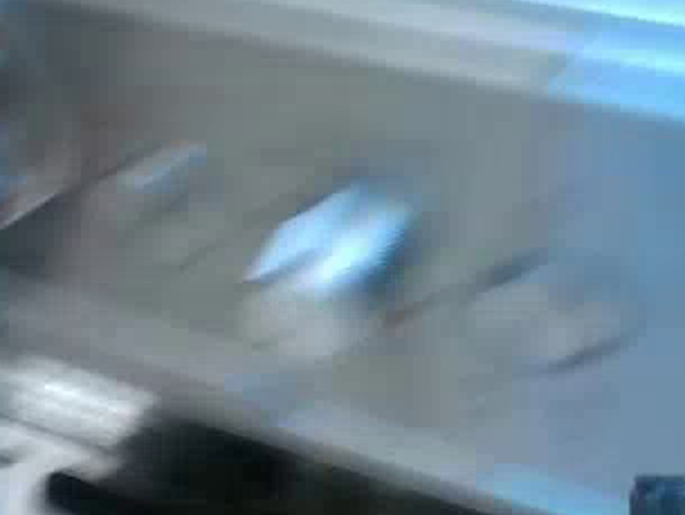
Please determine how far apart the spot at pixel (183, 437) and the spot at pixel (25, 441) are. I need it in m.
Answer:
0.055 m.
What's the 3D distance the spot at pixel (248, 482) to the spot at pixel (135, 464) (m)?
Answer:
0.040 m.
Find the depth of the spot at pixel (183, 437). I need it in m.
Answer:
0.462 m.
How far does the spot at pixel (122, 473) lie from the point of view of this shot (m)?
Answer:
0.452 m.
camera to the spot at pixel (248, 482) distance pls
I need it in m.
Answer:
0.446 m.
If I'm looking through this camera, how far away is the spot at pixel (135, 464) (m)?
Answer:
0.454 m.
